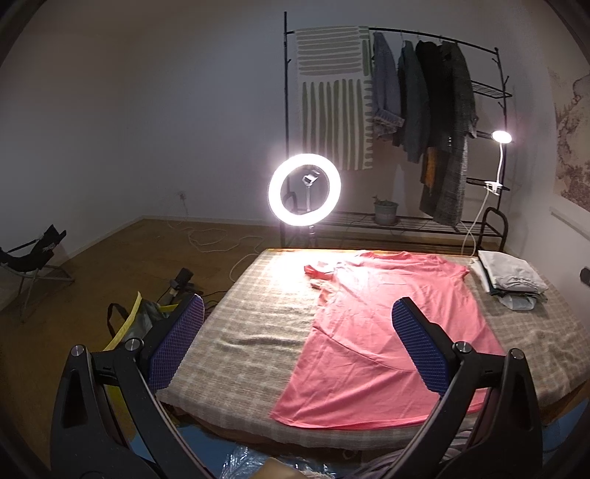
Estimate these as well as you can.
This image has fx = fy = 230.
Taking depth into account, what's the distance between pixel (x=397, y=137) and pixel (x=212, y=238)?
1.471 m

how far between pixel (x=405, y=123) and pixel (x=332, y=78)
0.484 m

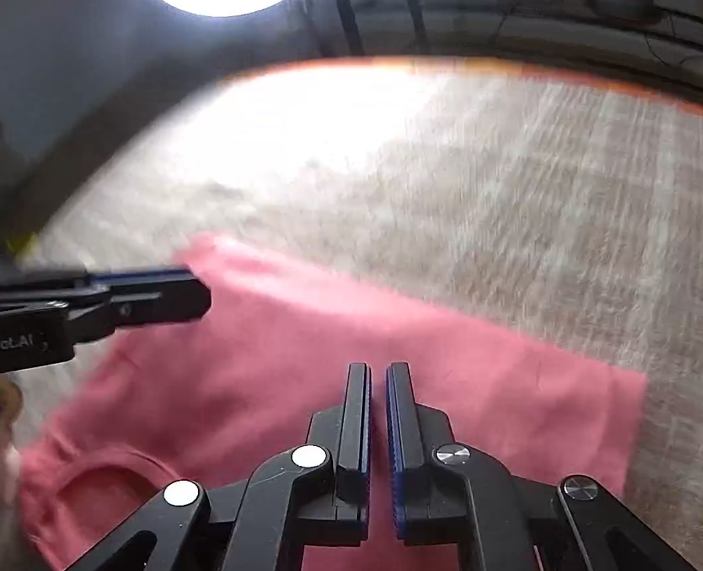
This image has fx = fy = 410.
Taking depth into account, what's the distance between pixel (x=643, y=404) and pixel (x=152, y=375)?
0.237 m

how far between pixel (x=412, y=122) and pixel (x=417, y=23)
0.932 m

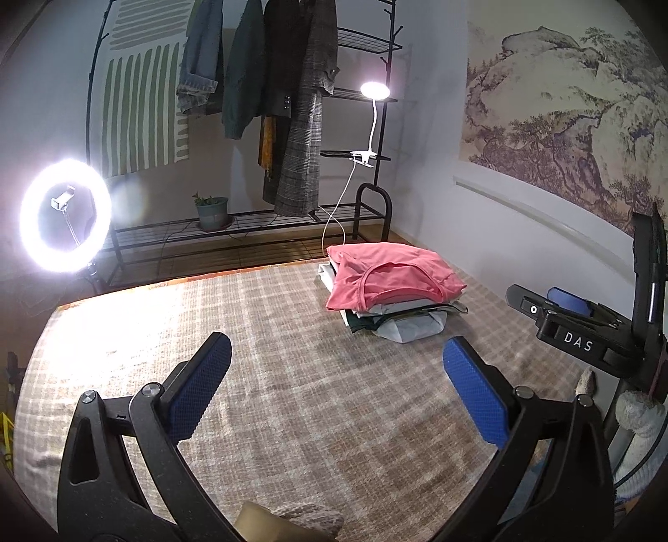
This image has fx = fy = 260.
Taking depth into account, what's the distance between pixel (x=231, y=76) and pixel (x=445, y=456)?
1.061 m

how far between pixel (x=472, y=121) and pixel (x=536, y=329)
1.051 m

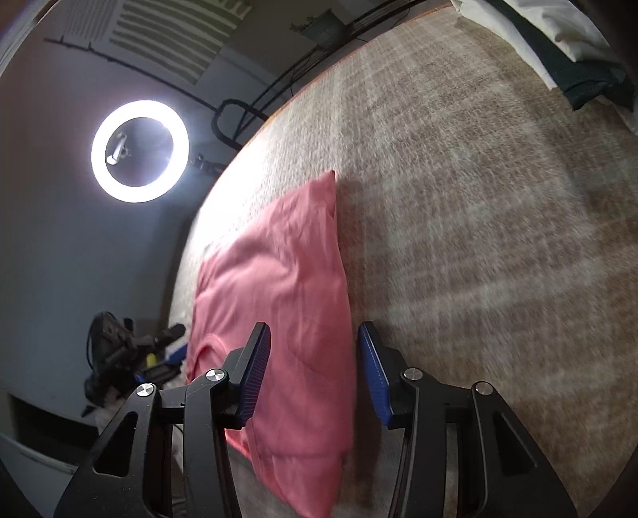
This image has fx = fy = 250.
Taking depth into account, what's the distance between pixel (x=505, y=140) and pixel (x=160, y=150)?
0.627 m

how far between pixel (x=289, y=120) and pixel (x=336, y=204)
0.231 m

